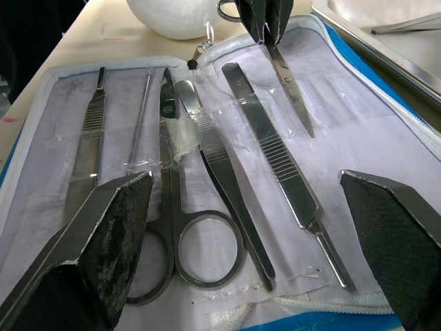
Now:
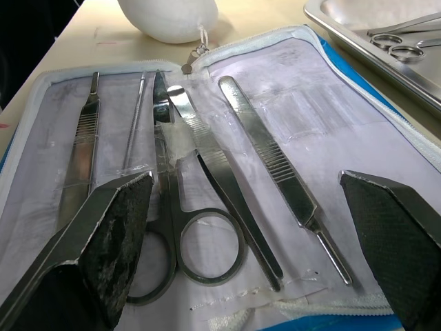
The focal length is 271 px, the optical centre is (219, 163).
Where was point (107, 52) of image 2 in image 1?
[113, 47]
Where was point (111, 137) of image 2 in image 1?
[117, 132]
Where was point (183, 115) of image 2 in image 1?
[189, 110]
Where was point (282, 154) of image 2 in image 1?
[286, 150]
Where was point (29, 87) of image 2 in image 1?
[37, 83]
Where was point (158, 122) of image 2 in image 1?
[163, 118]
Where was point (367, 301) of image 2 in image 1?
[368, 299]
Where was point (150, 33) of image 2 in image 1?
[157, 29]
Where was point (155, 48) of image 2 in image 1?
[161, 44]
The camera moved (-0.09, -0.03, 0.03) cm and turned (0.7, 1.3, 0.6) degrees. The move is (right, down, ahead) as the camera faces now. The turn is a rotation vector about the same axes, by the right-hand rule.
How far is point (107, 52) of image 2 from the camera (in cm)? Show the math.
Same point in image 1: (113, 47)
Lens distortion: small
With the camera's turn undone = (113, 47) rotated by (-0.7, -1.3, -0.6) degrees = (105, 51)
Parallax in x = 105 - 107 = -2 px, too small to triangulate
Depth by eye ~ 19.2 cm
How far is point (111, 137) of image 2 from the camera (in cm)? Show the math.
Same point in image 1: (117, 132)
Lens distortion: small
With the camera's turn undone = (117, 132) rotated by (-0.7, -1.3, -0.6) degrees = (110, 136)
Parallax in x = 110 - 111 = -1 px, too small to triangulate
Depth by eye ~ 12.2 cm
